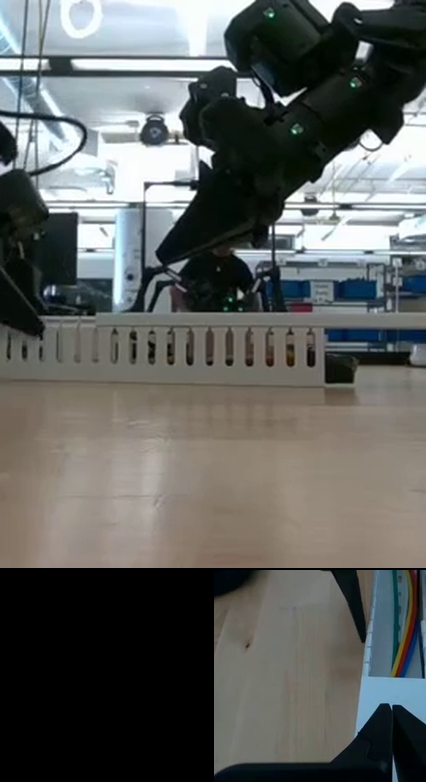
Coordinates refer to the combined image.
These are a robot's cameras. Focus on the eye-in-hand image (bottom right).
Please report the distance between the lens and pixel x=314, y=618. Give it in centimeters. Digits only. 28.3
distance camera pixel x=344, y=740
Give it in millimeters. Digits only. 203
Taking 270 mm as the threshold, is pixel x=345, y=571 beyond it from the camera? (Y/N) N
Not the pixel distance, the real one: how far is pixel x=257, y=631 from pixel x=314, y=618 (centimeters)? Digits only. 6.9
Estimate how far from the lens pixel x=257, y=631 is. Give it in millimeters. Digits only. 295
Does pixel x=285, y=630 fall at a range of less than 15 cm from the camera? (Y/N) N
